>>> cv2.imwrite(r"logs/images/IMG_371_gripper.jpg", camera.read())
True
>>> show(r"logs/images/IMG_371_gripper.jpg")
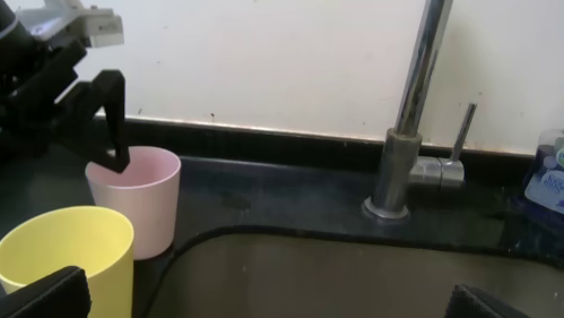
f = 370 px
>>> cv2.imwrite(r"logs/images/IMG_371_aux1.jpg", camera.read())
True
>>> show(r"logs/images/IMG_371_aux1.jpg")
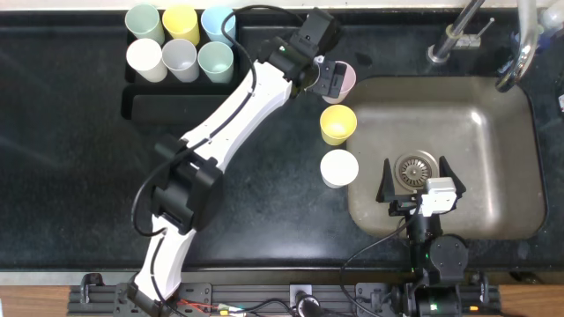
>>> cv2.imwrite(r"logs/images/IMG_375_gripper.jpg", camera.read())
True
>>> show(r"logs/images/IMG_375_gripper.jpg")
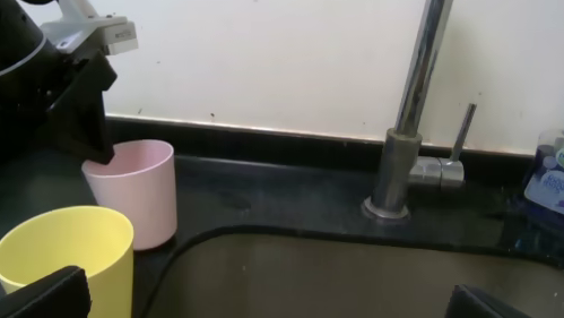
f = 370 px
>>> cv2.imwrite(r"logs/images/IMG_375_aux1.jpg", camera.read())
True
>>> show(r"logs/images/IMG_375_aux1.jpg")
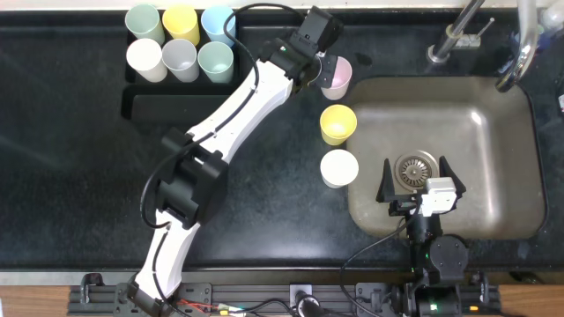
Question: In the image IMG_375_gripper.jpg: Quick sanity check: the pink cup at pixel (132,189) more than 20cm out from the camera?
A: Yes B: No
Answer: A

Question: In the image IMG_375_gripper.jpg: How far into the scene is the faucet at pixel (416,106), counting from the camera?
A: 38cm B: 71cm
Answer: A

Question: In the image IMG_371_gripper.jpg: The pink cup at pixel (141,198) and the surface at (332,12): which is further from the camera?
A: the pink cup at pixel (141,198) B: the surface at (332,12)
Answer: B

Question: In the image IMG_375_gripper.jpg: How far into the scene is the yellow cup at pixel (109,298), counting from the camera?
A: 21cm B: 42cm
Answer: A

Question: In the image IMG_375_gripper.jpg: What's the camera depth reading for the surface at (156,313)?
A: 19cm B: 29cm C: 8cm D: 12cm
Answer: B

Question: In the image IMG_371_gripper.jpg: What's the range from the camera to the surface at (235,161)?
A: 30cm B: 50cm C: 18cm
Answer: B

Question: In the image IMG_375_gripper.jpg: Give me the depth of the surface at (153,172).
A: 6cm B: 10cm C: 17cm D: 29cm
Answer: D

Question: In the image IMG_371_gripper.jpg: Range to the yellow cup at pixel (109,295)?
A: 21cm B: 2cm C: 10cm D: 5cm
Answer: A

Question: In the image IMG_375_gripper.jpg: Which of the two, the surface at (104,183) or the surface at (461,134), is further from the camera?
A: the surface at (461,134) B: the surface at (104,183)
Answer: A

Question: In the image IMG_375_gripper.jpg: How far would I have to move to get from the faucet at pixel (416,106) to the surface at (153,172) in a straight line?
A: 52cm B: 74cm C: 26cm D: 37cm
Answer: C

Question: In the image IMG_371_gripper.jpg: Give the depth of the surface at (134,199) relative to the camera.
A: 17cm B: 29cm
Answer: B

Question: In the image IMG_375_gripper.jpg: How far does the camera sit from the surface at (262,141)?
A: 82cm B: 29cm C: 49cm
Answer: C

